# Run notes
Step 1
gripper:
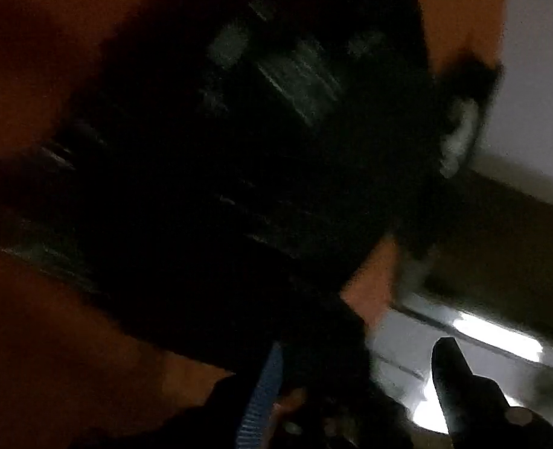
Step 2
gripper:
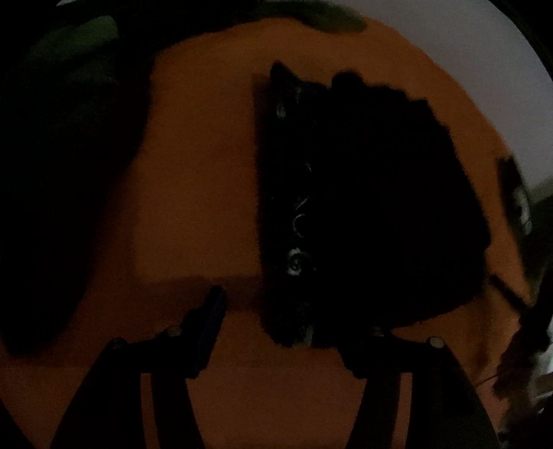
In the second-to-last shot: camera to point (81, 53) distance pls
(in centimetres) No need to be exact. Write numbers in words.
nine centimetres
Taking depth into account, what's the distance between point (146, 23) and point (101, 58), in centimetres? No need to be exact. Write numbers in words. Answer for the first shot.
two centimetres
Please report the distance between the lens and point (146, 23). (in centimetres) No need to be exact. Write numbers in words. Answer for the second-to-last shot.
eleven centimetres
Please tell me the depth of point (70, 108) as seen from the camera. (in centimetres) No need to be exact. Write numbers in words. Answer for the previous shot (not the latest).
ten centimetres
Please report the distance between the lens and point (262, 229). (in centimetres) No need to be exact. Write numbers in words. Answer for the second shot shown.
seventeen centimetres
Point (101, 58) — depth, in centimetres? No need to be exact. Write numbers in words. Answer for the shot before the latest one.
ten centimetres
